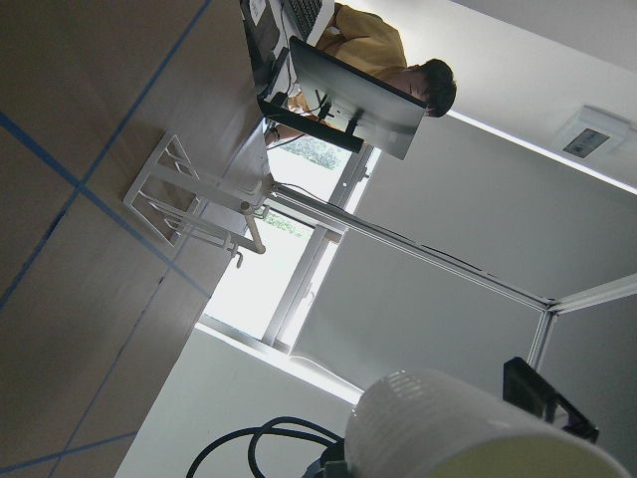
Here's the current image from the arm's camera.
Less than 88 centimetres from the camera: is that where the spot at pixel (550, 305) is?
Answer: no
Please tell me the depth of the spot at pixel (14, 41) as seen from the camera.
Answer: 40 centimetres or so.
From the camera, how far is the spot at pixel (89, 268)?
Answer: Somewhere near 67 centimetres.
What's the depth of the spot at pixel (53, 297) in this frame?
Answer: 62 centimetres, roughly.
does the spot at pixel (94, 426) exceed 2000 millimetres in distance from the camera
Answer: no
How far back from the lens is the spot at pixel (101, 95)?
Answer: It's roughly 54 centimetres from the lens.
